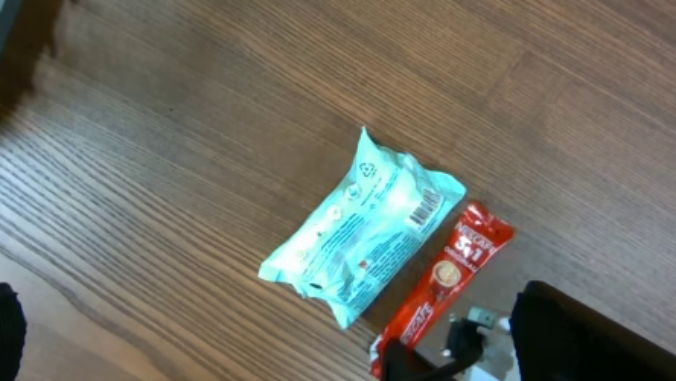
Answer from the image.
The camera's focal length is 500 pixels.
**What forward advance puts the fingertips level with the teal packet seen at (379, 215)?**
0.194 m

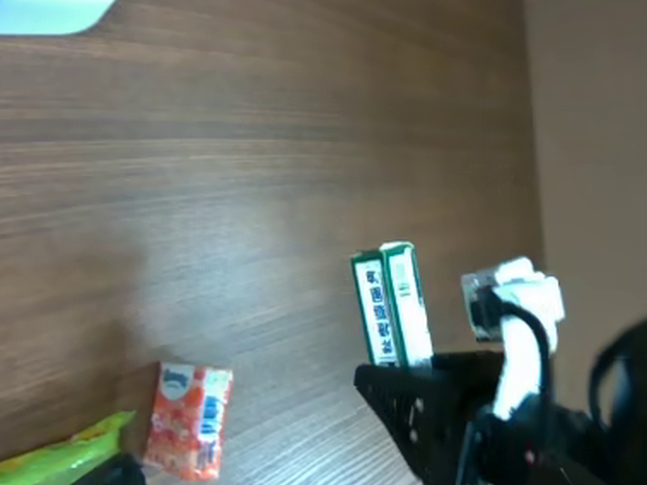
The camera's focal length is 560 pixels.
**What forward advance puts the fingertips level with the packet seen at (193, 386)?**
0.224 m

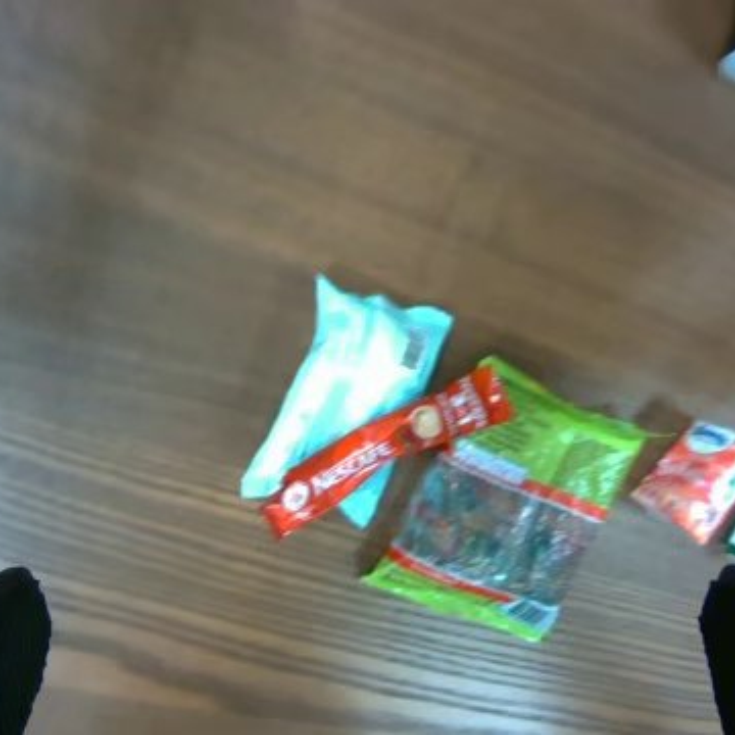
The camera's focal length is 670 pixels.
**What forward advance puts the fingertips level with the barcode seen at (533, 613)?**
0.247 m

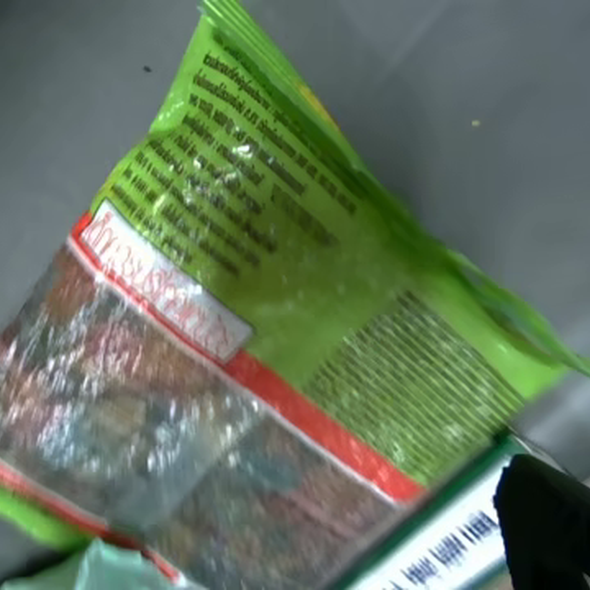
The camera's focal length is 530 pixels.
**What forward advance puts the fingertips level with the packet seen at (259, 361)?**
0.046 m

